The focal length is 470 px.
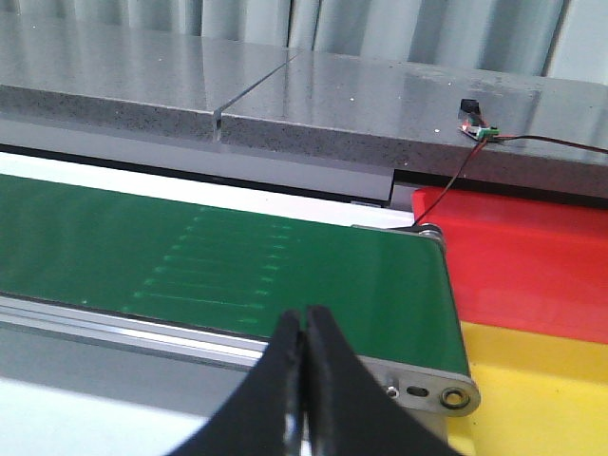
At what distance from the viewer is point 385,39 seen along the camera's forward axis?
1.161 metres

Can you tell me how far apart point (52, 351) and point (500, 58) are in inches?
45.80

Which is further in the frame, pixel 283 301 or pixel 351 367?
pixel 283 301

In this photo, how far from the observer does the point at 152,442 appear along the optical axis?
0.925 ft

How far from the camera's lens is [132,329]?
27.5 centimetres

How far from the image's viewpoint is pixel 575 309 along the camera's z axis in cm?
42.8

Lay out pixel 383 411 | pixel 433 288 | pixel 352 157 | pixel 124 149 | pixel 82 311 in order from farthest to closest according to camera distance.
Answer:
pixel 124 149
pixel 352 157
pixel 433 288
pixel 82 311
pixel 383 411

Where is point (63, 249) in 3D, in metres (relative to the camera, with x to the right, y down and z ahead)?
(-0.165, 0.023, 0.328)

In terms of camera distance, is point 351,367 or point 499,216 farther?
point 499,216

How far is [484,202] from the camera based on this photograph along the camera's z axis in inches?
22.18

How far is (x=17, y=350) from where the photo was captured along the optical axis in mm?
336

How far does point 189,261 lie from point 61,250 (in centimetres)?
8.9

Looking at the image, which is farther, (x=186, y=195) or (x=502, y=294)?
(x=186, y=195)

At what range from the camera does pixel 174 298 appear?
0.951ft

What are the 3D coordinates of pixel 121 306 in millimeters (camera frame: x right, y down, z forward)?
(-107, 53, 280)

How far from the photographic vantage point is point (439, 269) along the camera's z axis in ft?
1.134

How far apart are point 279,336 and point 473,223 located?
51.1 cm

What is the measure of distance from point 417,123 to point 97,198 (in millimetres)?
397

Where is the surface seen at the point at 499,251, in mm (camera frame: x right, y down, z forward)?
(216, 37, 513)

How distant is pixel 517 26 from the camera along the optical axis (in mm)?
1119

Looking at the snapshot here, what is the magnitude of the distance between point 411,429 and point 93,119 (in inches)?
24.44

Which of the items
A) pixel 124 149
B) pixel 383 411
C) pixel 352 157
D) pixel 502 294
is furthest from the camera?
pixel 124 149

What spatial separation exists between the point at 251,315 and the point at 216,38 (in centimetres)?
106.4
